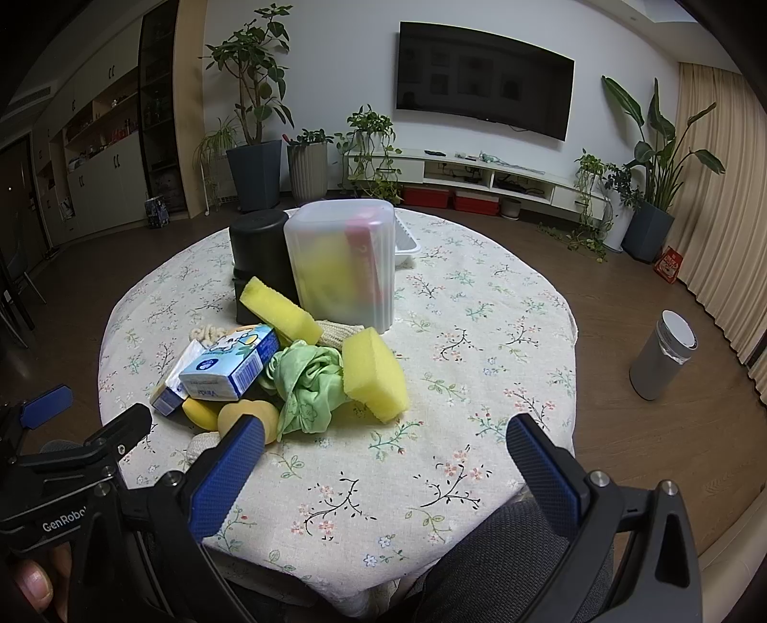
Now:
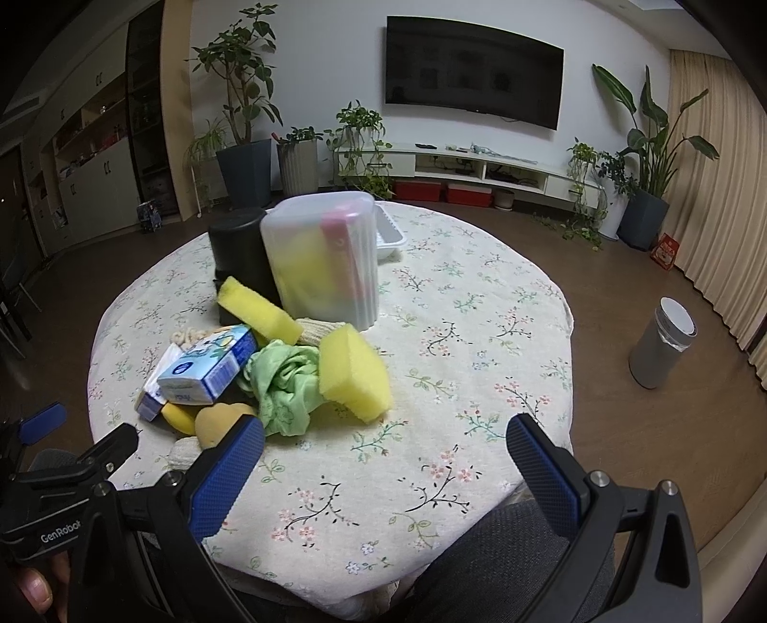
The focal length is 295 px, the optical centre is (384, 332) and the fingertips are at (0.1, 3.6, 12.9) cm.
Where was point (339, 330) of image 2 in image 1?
[361, 334]
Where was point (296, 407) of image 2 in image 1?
[321, 405]
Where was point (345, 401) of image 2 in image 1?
[367, 401]
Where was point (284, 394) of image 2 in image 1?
[307, 393]
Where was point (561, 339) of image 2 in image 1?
[566, 348]
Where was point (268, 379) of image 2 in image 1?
[295, 377]
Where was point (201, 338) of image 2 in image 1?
[222, 335]
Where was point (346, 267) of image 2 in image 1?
[368, 272]
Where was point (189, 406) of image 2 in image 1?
[212, 402]
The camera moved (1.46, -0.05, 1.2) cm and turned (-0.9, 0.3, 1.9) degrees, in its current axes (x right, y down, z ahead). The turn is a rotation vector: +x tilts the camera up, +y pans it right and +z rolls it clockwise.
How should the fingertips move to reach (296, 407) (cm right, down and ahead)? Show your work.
Same point in image 1: (321, 405)
Lens distortion: too large to triangulate
Depth: about 18.5 cm
Right of the camera: about -5.8 cm
Down from the camera: about 4.9 cm
Offset = (right, down, depth) - fingertips = (-5.8, 4.9, 18.5) - (0.1, 3.6, 12.9) = (-5.9, 1.3, 5.6) cm
Is that point where the fingertips would close? no
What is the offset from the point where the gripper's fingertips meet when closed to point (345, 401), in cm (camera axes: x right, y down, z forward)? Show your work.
Same point in image 1: (367, 401)
Lens distortion: small
Without the rotation = (367, 401) rotated by (0.9, -0.3, -1.9) degrees = (368, 397)
Disparity in x = 368 - 345 = 23 px
Pixels from centre = 368 - 384 = -16 px
Depth = (focal length * move right - pixels from centre * move ahead) / disparity = (295 * 1.46 - (-16) * 1.2) / 23 = (430.7 - (-19.2)) / 23 = 449.9 / 23 = 19.6 cm
Right of the camera = (x - centre x) * depth / focal length = (345 - 384) * 19.6 / 295 = -2.6 cm
Down from the camera = (y - centre y) * depth / focal length = (401 - 332) * 19.6 / 295 = 4.6 cm
Offset = (right, down, depth) - fingertips = (-2.6, 4.6, 19.6) - (0.1, 3.6, 12.9) = (-2.7, 1.0, 6.7) cm
Is that point where the fingertips would close? no
